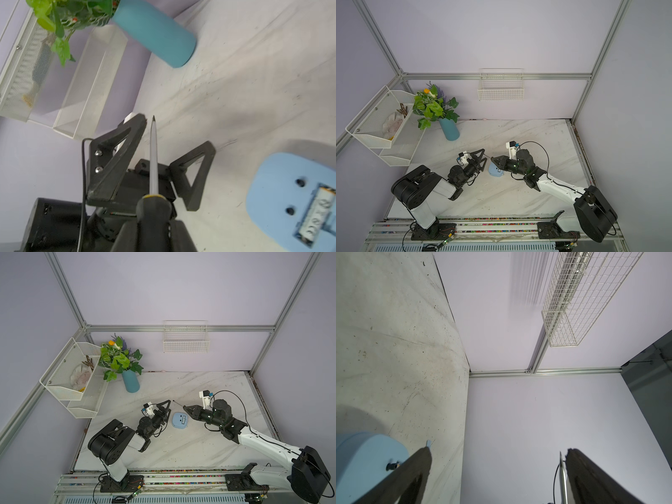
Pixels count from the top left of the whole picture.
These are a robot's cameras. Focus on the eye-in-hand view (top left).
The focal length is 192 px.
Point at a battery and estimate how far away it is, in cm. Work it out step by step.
Location: (318, 215)
Endpoints: (303, 241), (330, 188)
Size in pixels = sqrt((330 - 303)**2 + (241 - 188)**2) = 59 px
Real size ~ 5.5 cm
Depth = focal length * real size / size in pixels = 192 * 5.5 / 59 = 17.9 cm
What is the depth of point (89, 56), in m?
0.627
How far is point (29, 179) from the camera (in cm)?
59.2
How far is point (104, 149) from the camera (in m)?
0.207
